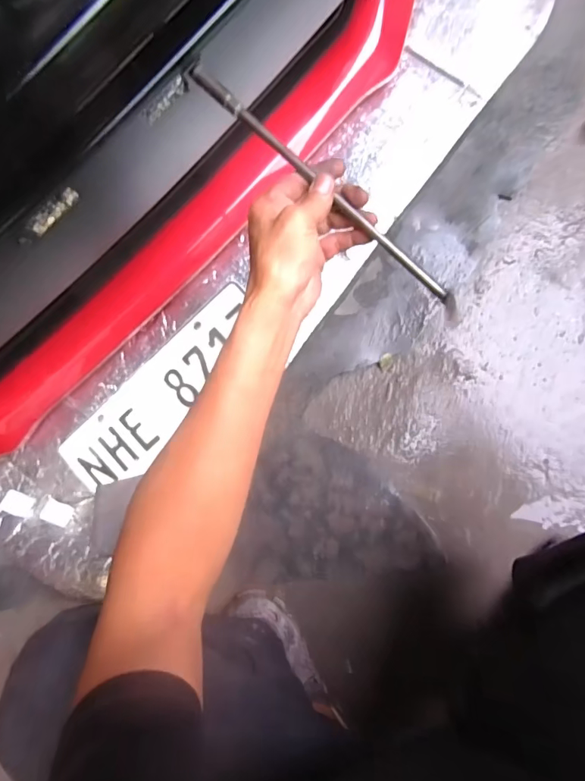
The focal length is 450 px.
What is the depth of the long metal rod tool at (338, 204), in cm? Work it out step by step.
Edges: (192, 67), (457, 311)
Actual size across the view ≈ 31.5 cm
Size in the image = √((457 - 192)² + (311 - 67)²) = 360 px
Distance from the camera = focal length · actual size / size in the image = 450 · 31.5 / 360 = 39.4 cm
